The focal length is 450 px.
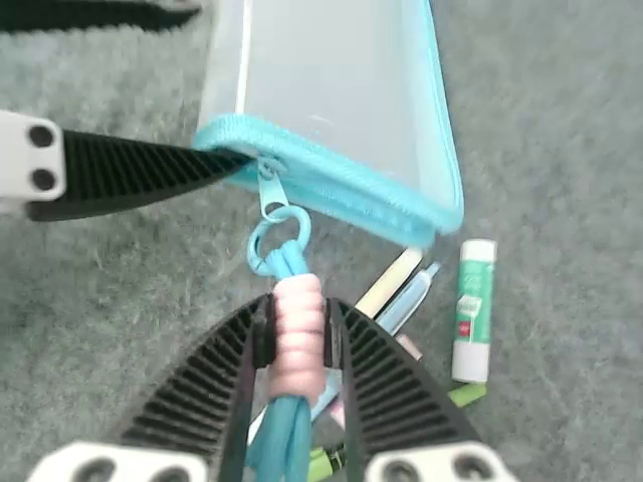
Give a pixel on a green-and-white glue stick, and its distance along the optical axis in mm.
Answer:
(470,307), 265 mm

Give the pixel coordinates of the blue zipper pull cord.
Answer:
[276, 242]

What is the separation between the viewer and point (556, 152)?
31.2cm

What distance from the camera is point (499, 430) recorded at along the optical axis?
26.7 cm

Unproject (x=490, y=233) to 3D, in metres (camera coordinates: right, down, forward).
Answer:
(0.103, -0.005, 0.291)

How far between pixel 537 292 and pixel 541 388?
5.8 centimetres

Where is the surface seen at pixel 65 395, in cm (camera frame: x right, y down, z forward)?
(-13.6, 7.9, 23.3)

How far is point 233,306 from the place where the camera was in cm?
25.4

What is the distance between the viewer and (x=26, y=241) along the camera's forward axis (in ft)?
0.796

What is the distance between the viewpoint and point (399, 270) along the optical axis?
27.0 cm

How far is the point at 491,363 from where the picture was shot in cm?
27.5

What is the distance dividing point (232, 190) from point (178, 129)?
48 millimetres

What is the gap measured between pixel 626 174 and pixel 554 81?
8.2 centimetres

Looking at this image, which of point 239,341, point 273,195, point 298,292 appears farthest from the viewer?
point 273,195

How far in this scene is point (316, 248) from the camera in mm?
269

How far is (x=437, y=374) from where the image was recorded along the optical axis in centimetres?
26.8

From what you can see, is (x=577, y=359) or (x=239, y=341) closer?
(x=239, y=341)

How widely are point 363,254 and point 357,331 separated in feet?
0.504
